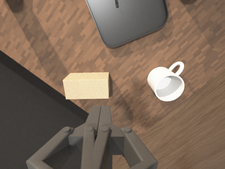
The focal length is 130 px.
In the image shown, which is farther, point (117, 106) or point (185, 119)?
point (185, 119)

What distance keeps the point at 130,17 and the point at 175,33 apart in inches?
5.65

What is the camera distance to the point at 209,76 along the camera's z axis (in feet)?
1.432

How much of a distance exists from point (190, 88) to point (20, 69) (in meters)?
0.727

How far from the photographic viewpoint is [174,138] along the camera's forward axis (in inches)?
52.32

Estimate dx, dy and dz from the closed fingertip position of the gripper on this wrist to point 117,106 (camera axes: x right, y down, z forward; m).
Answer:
(0.028, 0.054, 0.359)

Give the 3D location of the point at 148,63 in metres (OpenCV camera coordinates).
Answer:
(0.119, -0.069, 0.421)

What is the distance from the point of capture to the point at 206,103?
3.847ft

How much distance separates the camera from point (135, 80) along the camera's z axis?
442 millimetres

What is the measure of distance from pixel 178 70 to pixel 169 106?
17.6cm

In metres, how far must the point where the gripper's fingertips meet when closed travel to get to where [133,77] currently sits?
0.331

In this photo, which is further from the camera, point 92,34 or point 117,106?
point 117,106

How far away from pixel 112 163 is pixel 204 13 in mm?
651

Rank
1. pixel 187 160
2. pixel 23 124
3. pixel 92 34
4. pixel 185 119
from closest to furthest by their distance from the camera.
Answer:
pixel 92 34 → pixel 23 124 → pixel 185 119 → pixel 187 160

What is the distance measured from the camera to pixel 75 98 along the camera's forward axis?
38.7 cm

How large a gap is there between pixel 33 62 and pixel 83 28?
0.204 metres

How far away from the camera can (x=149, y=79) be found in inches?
16.57

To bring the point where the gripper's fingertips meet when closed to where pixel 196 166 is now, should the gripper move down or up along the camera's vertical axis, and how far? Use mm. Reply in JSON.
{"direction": "down", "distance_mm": 917}

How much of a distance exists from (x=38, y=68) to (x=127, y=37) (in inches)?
12.23

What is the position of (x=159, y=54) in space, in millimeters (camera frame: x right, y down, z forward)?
(150, -96, 410)

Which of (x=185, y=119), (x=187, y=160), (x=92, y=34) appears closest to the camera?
(x=92, y=34)

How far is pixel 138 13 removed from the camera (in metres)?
0.364

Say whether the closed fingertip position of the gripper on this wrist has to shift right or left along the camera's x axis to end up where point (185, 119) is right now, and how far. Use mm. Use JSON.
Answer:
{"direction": "right", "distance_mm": 713}

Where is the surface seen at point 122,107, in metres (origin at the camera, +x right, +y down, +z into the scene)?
(0.036, 0.087, 0.483)

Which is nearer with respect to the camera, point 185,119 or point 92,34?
point 92,34

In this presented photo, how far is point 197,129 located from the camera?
4.208ft

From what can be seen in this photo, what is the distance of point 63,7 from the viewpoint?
362 millimetres
